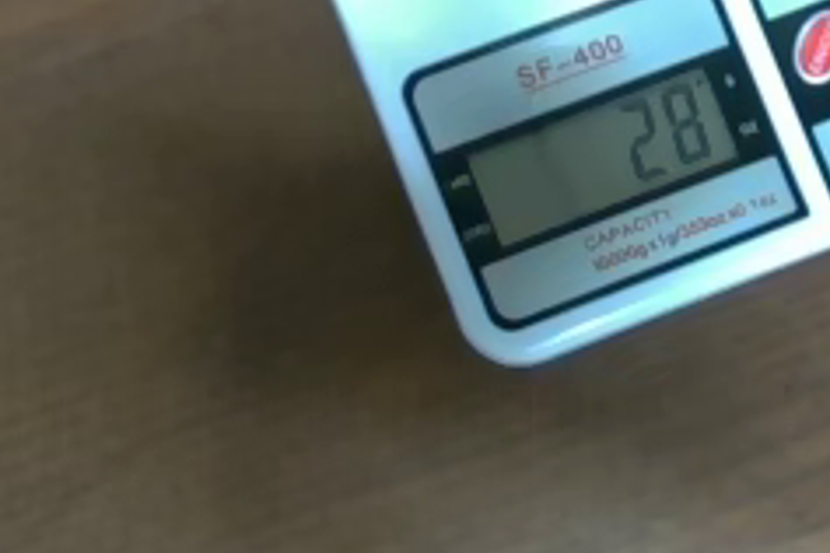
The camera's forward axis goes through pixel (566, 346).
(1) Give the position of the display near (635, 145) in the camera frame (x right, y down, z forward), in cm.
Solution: (1.4, -4.0, 22.7)
